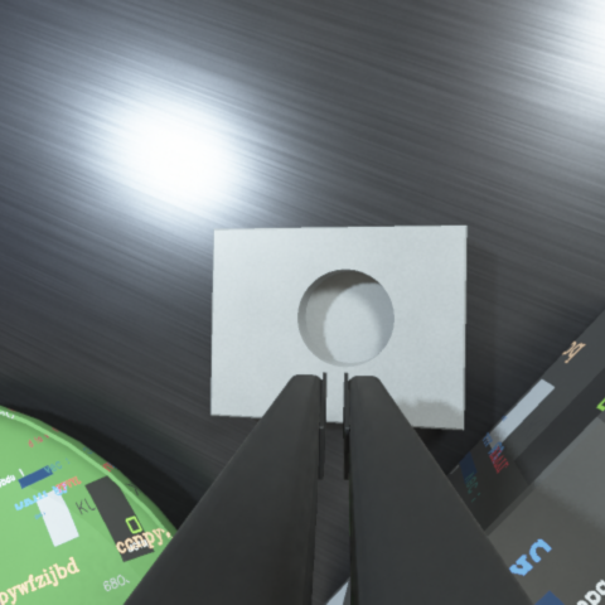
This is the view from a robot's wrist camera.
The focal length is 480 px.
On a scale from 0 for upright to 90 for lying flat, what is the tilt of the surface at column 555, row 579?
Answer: Roughly 90°.
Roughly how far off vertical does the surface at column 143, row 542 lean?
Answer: Roughly 75°.
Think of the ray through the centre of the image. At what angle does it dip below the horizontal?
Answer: Roughly 76°.
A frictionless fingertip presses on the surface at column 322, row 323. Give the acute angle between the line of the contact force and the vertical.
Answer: Roughly 0°.
